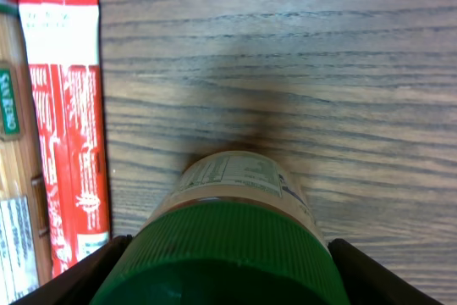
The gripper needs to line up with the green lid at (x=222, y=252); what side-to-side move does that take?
0.2 centimetres to the left.

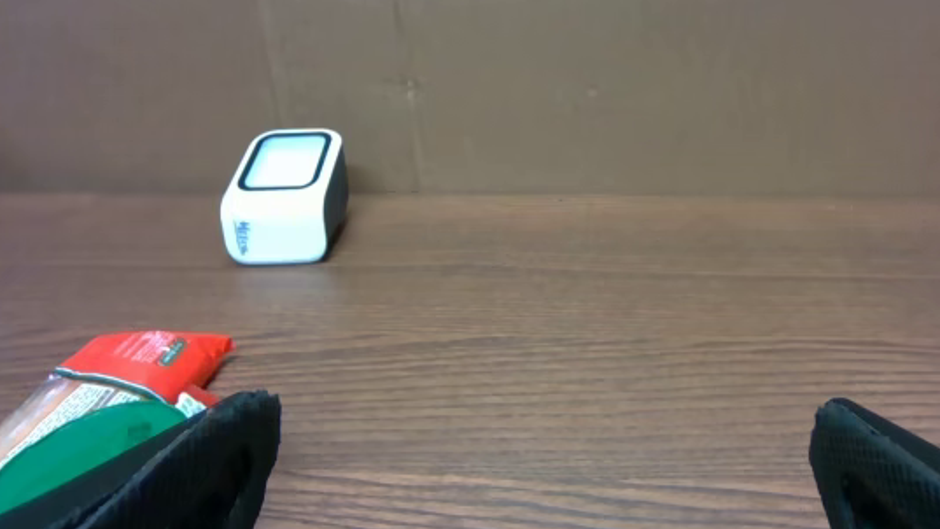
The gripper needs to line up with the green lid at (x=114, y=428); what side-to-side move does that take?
17.4 centimetres to the left.

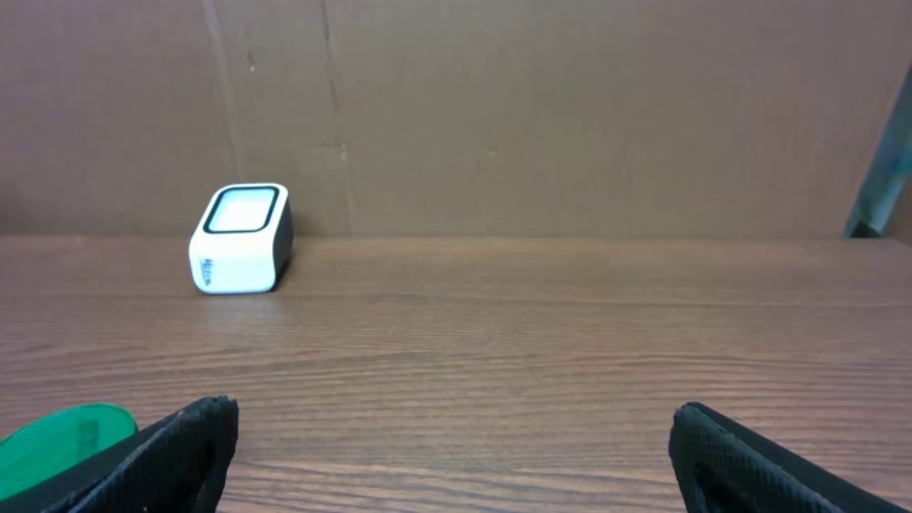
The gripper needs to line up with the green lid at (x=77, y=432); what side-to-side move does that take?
18.5 centimetres to the left.

